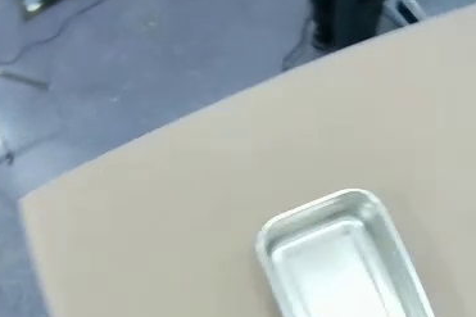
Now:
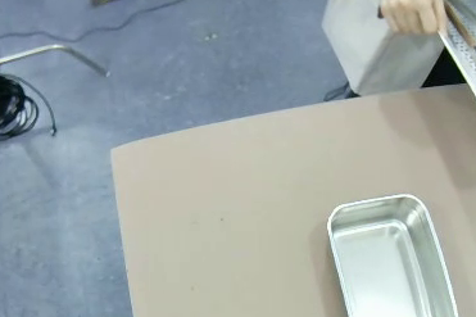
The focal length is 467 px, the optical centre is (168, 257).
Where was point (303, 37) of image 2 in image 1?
[243, 4]
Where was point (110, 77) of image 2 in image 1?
[54, 91]
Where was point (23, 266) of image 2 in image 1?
[8, 303]
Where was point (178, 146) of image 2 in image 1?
[90, 183]
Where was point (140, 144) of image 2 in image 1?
[50, 188]
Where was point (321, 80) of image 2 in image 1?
[275, 44]
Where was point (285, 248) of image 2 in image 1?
[222, 276]
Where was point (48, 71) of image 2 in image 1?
out of view
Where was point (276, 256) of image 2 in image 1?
[214, 287]
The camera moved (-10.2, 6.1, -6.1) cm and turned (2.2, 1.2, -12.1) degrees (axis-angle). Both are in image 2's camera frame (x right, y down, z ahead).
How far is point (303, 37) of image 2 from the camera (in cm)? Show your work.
Same point in image 1: (243, 4)
Lens distortion: too large to triangulate
Depth ≈ 170.9 cm
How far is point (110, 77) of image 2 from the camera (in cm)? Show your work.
Same point in image 1: (54, 91)
Lens distortion: too large to triangulate
Depth ≈ 177.8 cm
